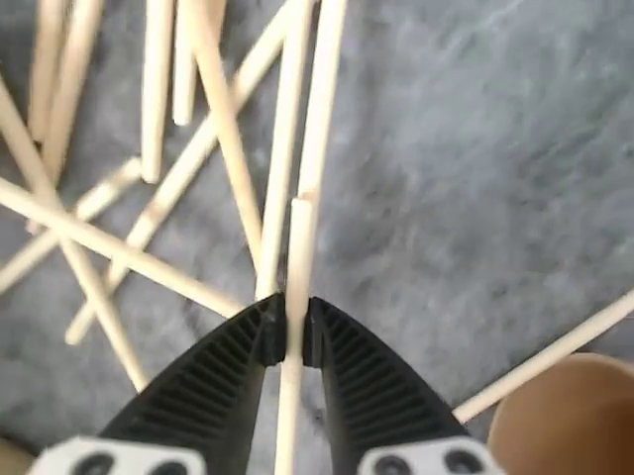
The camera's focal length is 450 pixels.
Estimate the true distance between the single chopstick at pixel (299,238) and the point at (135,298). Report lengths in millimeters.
73 mm
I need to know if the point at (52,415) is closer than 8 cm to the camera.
no
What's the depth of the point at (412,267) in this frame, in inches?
5.9 in
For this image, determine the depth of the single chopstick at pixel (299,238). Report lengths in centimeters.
12.0 cm
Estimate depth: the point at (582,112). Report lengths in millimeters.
127 mm
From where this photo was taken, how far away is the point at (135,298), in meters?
0.157 m
